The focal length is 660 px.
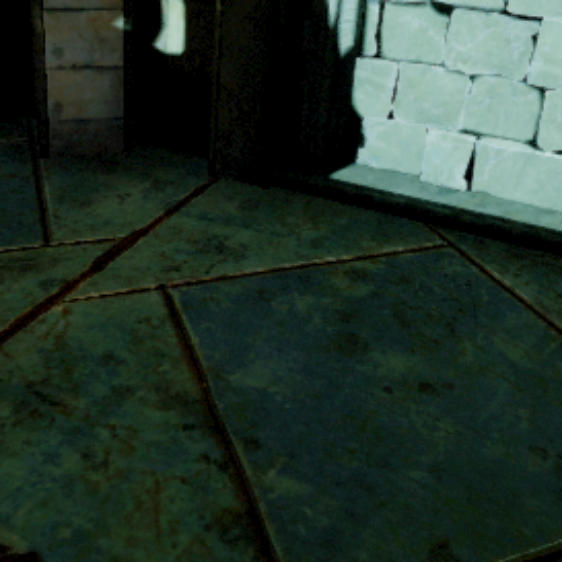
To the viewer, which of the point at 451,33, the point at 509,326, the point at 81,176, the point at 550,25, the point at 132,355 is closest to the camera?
the point at 132,355

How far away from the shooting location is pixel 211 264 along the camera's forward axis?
4.56 meters

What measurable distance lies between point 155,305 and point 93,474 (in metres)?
1.27

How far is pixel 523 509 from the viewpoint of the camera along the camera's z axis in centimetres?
316

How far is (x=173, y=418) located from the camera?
3348mm

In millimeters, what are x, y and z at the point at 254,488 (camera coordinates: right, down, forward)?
(-133, 848, 3071)

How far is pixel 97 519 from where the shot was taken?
9.36 ft

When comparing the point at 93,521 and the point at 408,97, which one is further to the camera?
the point at 408,97

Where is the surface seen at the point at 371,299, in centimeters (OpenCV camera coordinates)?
(56, 8, 439)

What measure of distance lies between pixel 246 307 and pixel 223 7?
2515mm

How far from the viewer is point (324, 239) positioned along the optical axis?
5.00 m

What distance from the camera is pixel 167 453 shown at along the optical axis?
3169 mm

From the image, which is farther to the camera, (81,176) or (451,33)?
(81,176)

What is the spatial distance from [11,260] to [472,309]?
3019 mm

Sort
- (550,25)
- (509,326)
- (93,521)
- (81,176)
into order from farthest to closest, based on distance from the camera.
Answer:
(81,176), (550,25), (509,326), (93,521)

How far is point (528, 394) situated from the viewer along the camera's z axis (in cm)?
379

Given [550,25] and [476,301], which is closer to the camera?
[476,301]

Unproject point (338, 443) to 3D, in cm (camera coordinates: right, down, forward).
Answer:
(25, 72, 334)

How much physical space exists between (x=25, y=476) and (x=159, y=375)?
2.76 ft

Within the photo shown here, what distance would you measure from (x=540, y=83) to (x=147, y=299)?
3420 mm

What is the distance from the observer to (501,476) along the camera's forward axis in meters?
3.30

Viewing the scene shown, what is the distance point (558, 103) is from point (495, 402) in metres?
2.65

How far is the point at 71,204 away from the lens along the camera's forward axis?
5.10 metres
